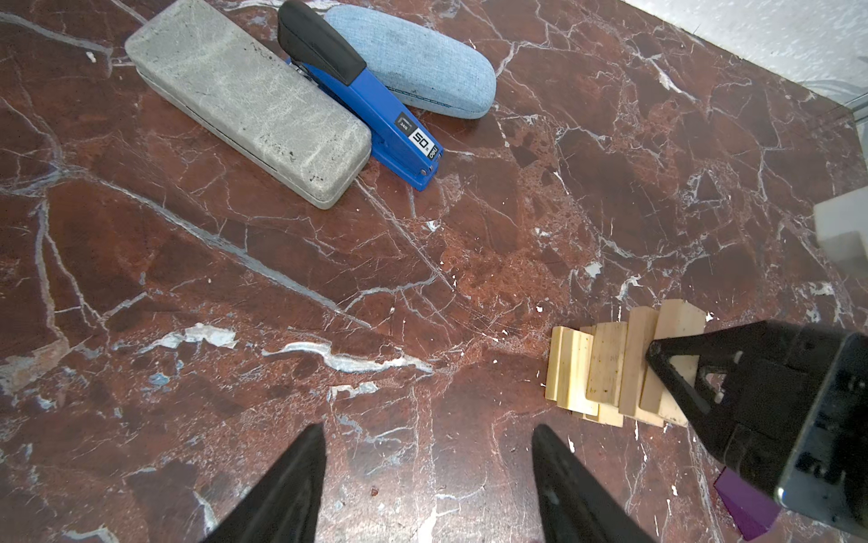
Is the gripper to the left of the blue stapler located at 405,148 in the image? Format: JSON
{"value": false}
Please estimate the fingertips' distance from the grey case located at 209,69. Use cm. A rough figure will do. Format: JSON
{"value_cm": 27}
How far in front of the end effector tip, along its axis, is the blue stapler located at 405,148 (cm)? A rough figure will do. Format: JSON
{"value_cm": 20}
